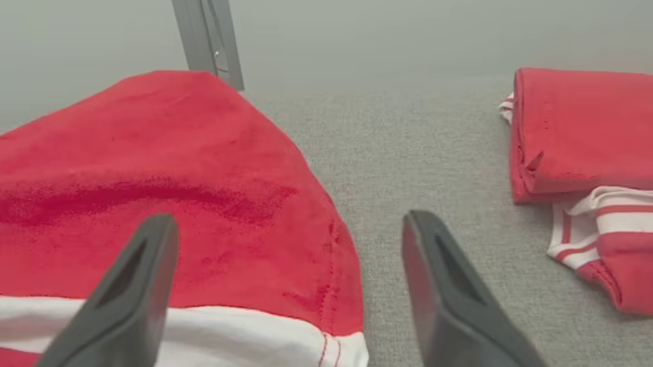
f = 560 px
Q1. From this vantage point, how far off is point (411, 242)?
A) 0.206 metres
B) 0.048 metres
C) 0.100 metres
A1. C)

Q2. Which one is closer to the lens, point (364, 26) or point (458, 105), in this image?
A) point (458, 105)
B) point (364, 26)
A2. A)

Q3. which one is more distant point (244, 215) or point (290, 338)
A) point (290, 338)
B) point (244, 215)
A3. B)

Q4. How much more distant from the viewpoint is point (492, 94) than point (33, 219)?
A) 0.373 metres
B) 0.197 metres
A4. B)

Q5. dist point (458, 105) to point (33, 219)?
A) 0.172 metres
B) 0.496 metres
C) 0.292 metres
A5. C)

